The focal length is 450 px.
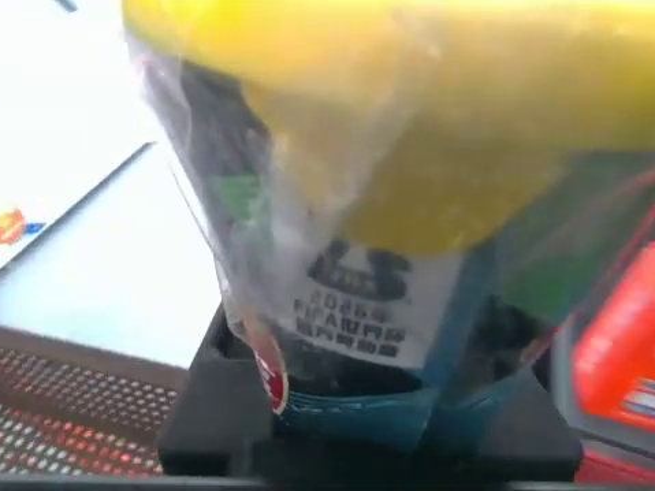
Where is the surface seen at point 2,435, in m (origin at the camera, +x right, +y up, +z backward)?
(-0.287, -0.168, -0.385)

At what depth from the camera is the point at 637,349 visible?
0.228 meters

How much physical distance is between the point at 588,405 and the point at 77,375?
0.367 metres

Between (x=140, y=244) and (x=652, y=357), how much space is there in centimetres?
160.7

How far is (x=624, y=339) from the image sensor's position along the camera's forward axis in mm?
231

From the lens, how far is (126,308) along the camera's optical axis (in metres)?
1.442

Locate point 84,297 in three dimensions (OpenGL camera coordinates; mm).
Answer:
(-806, -172, -1472)

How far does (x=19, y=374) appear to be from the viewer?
37.7 cm

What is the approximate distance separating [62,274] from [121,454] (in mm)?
1352

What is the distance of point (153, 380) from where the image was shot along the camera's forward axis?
0.340 metres

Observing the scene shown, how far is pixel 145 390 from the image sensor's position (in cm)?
34.5

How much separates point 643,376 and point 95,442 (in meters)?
0.403

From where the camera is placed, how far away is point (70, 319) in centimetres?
139.2

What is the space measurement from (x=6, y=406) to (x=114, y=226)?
1383 mm

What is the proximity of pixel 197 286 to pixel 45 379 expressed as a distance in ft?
3.610

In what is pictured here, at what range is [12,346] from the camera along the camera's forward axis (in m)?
0.364

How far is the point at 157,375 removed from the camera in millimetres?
342

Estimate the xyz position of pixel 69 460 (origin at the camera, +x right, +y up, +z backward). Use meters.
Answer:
(-0.218, -0.182, -0.370)
